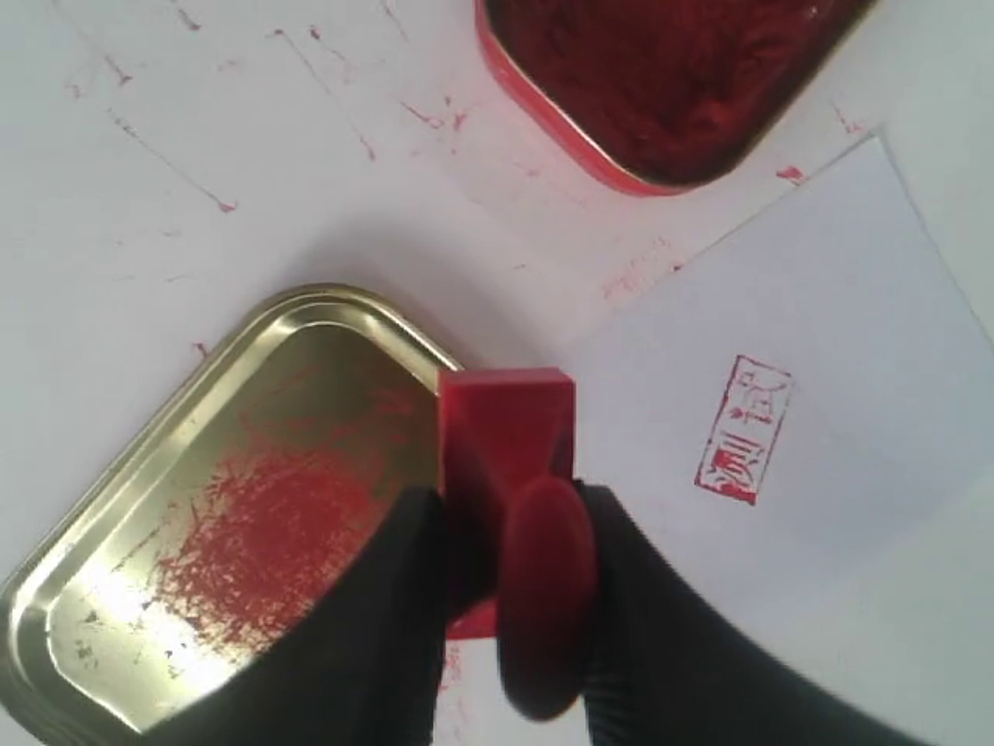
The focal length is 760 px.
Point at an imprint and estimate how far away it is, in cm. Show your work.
Pixel: (746, 448)
Opposite edges: (723, 495), (767, 366)
Apparent span = sqrt((767 - 723)**2 + (495 - 366)**2) = 136 px
True span ~ 4.0 cm
Distance = focal length * true span / apparent span = 760 * 4.0 / 136 = 22.4 cm
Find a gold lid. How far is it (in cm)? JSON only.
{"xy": [312, 375], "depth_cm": 20.2}
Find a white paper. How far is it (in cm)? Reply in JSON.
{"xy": [870, 311], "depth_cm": 23.0}
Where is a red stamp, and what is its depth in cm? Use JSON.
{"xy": [508, 428], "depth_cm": 11.7}
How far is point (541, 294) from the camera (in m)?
0.214
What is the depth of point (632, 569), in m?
0.090
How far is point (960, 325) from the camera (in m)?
0.235
